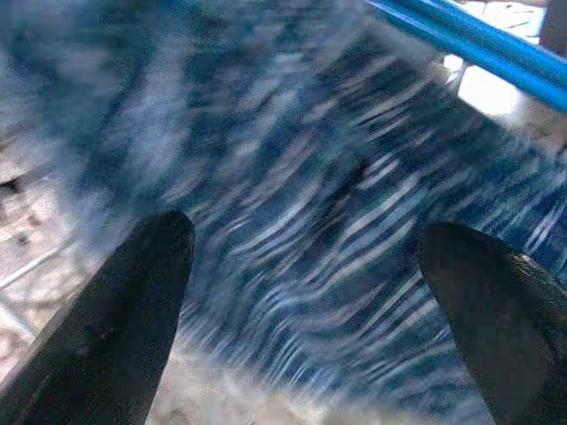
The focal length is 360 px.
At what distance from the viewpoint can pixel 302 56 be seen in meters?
0.12

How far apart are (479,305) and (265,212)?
0.274 feet

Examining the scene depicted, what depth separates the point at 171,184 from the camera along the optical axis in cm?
13.3

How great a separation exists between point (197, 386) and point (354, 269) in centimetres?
82.9

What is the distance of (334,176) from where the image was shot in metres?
0.13

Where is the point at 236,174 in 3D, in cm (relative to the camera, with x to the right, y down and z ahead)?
(-1.9, -1.4, 13.4)

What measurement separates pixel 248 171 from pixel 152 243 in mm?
66

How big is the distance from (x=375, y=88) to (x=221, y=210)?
2.79 inches

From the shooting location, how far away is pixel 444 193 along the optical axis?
0.12m

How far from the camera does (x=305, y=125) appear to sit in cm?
13.0

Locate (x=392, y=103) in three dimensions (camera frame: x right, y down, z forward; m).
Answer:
(0.036, -0.038, 0.125)

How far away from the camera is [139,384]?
0.07 metres

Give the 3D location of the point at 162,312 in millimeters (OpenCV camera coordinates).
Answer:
(-26, 20, 74)

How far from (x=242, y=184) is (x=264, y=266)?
35mm

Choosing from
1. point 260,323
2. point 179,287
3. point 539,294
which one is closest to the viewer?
point 539,294

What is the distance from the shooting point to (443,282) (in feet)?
0.29

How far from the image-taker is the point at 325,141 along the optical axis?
0.13 metres

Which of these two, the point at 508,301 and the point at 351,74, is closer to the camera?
the point at 508,301

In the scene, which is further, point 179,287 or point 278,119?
point 278,119

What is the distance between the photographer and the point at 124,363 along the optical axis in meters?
0.06

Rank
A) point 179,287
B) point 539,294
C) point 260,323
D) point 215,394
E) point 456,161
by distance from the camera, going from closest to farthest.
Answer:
point 539,294
point 179,287
point 456,161
point 260,323
point 215,394

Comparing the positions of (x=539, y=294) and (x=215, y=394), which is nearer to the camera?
(x=539, y=294)

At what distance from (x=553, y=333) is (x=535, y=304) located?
13 millimetres
